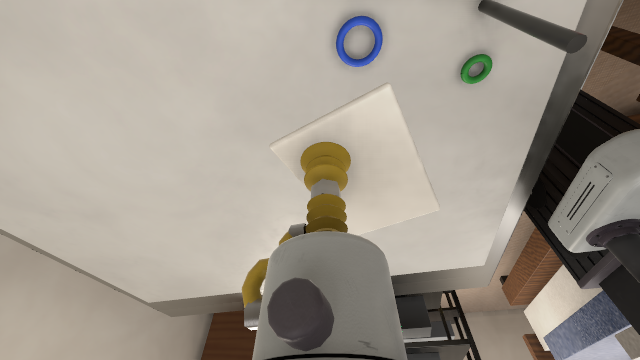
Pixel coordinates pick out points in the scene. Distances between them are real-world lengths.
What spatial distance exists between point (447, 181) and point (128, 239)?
947 millimetres

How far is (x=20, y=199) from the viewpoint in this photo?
25.80 inches

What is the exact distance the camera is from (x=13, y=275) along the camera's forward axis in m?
0.884

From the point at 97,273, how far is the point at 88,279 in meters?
0.244

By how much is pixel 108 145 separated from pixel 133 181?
0.108 meters

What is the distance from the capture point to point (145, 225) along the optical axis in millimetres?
734

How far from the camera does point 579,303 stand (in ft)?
5.436

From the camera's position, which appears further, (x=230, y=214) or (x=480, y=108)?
(x=230, y=214)

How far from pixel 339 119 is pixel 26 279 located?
1.406m

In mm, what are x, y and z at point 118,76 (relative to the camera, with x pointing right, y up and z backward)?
(-346, 178, -429)

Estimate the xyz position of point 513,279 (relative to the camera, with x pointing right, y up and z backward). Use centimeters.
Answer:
(180.6, -92.9, -233.0)

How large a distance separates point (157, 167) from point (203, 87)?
0.253 meters

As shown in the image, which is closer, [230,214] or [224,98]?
[224,98]

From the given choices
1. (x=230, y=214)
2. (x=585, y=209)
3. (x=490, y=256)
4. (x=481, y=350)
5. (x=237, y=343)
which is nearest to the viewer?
(x=585, y=209)

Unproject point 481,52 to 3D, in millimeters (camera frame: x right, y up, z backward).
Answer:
(258, 204, -400)

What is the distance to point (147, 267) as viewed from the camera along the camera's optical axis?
3.009 ft

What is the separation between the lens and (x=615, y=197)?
17.12 inches

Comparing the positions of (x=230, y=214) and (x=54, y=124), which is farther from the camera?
(x=230, y=214)

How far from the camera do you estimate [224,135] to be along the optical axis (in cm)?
51.2

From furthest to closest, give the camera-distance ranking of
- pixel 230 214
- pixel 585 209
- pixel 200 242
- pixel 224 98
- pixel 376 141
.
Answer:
pixel 200 242
pixel 230 214
pixel 585 209
pixel 224 98
pixel 376 141

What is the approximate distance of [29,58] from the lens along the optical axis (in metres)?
0.409

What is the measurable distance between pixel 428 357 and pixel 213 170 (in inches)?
58.80

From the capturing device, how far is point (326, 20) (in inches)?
14.56
